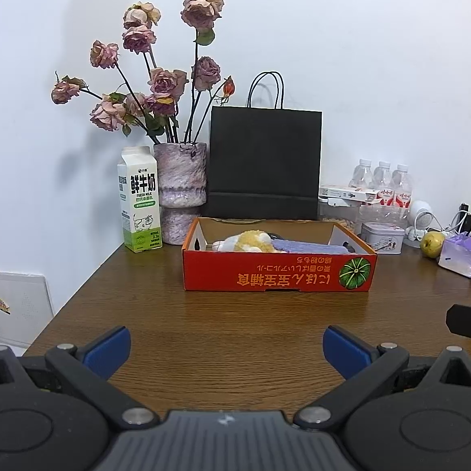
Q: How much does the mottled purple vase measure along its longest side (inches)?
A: 9.1
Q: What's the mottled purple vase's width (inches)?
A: 4.2
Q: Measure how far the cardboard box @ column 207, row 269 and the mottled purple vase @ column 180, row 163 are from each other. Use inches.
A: 11.1
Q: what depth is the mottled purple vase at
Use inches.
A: 24.8
